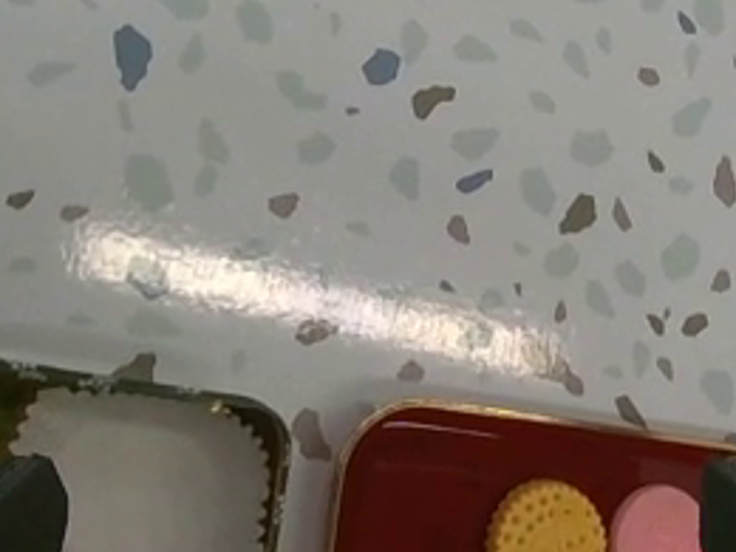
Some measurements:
> From this vantage point, how far off is the point at x=49, y=510?
14.4 centimeters
> Work out how far the point at x=43, y=213 is from the camera's viewpoint.
35.5 centimeters
> Please compute the straight-line distance between the point at x=242, y=527 and the point at x=49, y=510.
19.1 centimeters
> Camera-to-point at x=513, y=174 range?
41.7 centimeters
> Measure the straight-line distance from the point at x=114, y=386 to the point at x=641, y=267.
21.6 centimeters
> Camera-to-point at x=641, y=267 range?
43.4 centimeters
> What's the distance to the point at x=242, y=527 from the camera position?
32.9 centimeters
> The point at x=12, y=182 is how far from the camera?
35.3 centimeters
